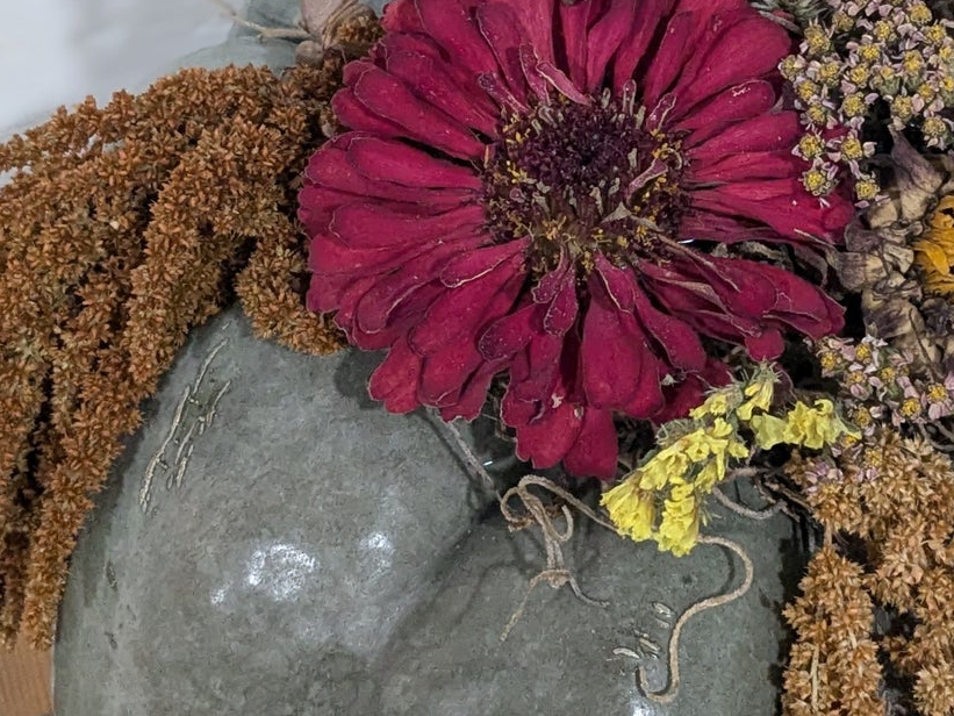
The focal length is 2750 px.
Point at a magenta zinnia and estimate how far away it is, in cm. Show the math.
Pixel: (566, 199)
Endpoints: (311, 298), (795, 119)
Apparent span = sqrt((795 - 311)**2 + (298 - 119)**2) = 516 px
True span ~ 8.9 cm
Depth = focal length * true span / apparent span = 2750 * 8.9 / 516 = 47.4 cm
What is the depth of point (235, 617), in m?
0.492
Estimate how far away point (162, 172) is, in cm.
51.6
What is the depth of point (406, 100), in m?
0.474
